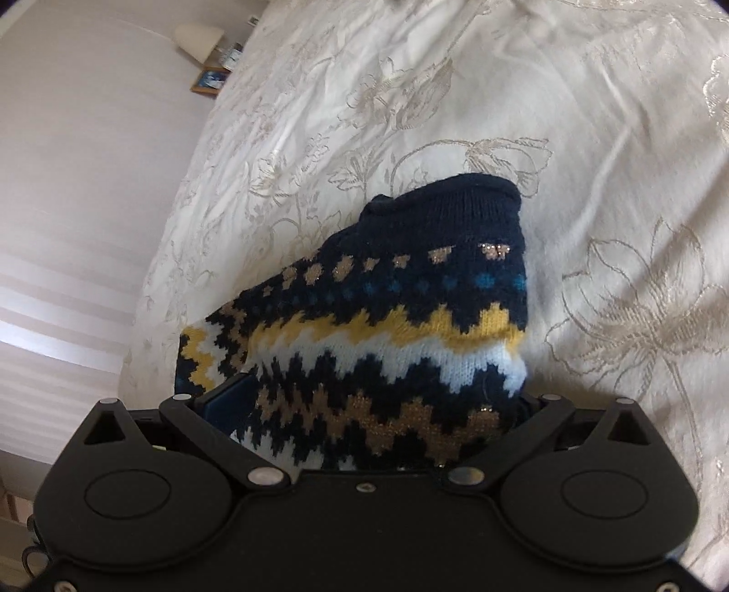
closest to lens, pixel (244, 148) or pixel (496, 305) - pixel (496, 305)
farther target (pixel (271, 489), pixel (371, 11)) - pixel (371, 11)
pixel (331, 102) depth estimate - 10.0 inches
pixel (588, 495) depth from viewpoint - 1.7 inches
